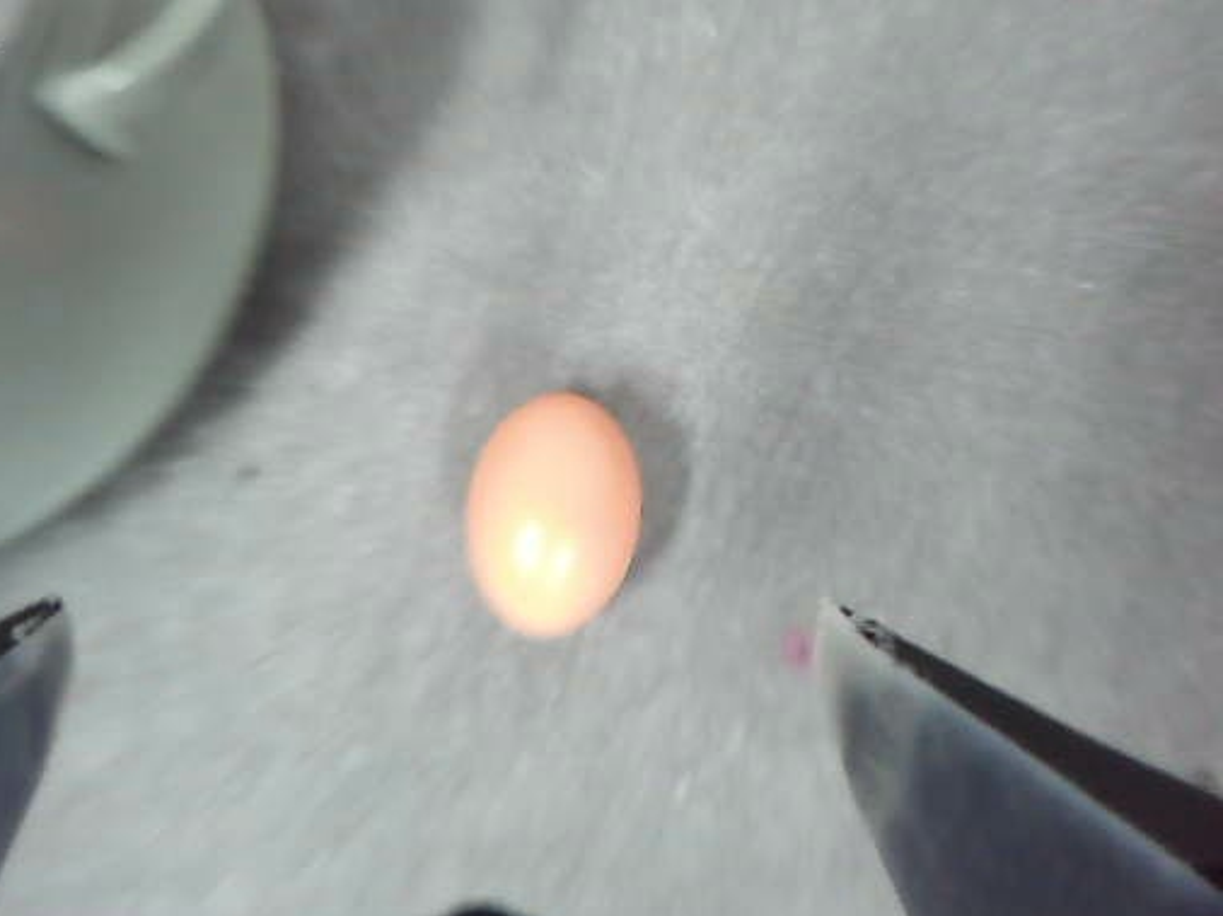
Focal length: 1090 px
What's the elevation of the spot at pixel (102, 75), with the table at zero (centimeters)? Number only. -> 11.9
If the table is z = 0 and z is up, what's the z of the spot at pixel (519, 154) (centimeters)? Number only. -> 0.0
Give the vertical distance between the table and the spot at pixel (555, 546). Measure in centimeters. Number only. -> 3.4
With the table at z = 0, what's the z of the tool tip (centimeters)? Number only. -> 15.5
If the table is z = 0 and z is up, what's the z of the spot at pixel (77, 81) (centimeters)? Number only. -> 11.9
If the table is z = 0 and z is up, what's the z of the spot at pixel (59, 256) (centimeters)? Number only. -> 9.5
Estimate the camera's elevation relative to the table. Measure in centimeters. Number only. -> 28.8
